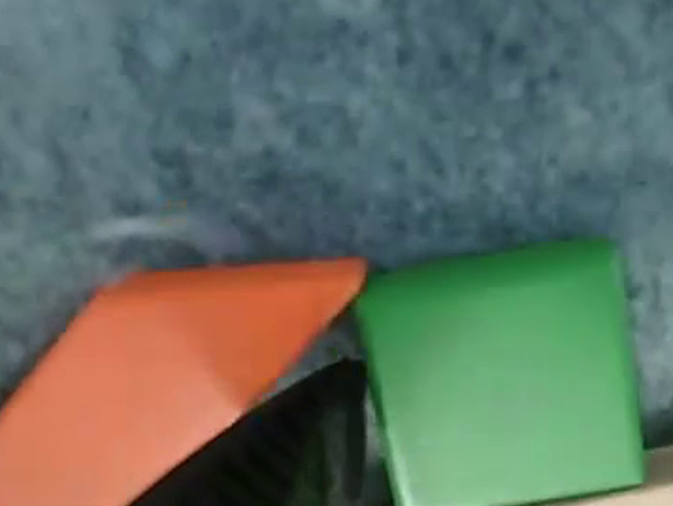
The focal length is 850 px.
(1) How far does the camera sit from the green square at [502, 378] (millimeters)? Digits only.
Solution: 112
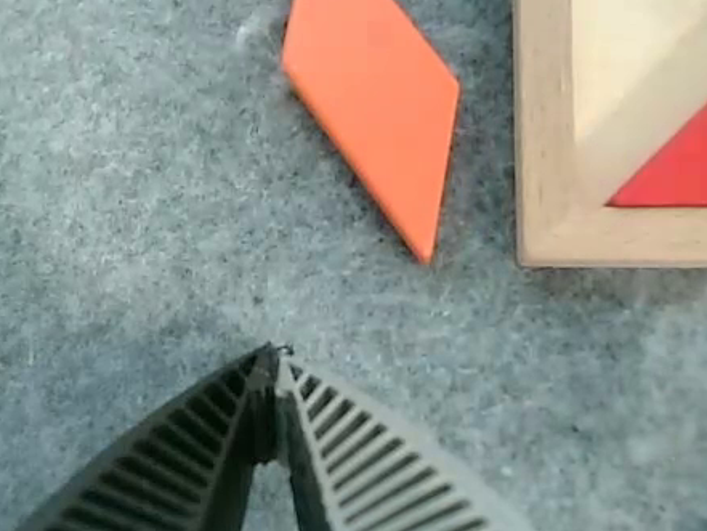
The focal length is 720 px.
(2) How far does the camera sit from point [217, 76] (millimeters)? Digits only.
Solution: 150
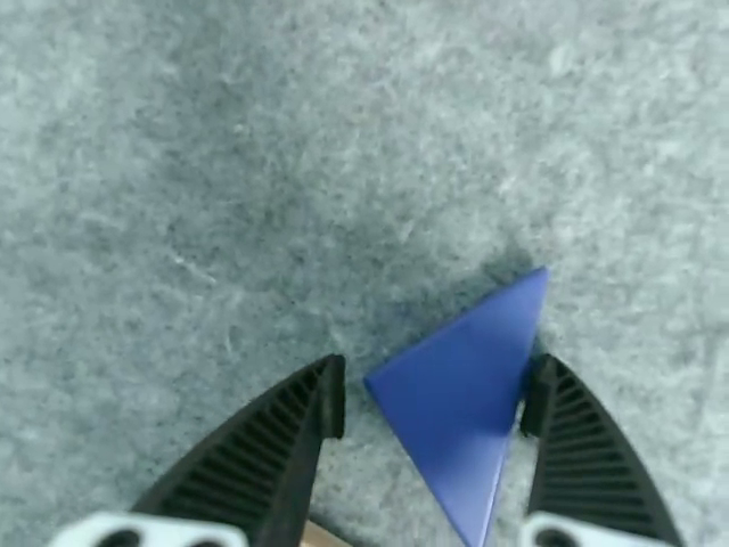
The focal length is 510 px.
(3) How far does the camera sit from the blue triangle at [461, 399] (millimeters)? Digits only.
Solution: 112
